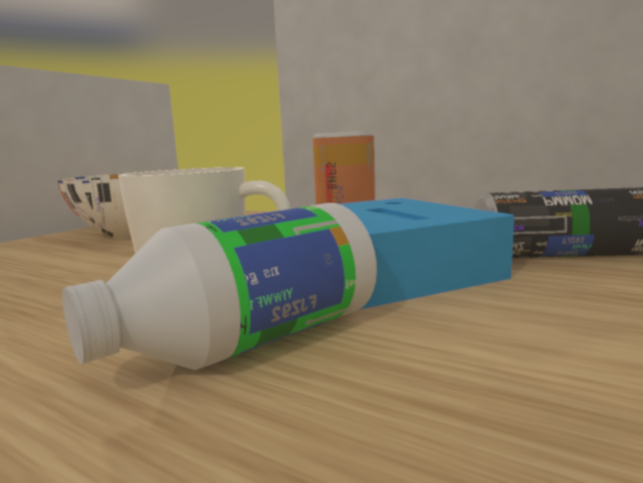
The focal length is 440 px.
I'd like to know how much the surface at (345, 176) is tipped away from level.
90 deg
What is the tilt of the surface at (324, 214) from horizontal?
24 deg
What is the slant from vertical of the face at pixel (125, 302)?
27 deg
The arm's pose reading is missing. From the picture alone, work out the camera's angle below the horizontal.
12 deg
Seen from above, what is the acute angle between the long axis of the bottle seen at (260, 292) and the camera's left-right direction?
40 deg
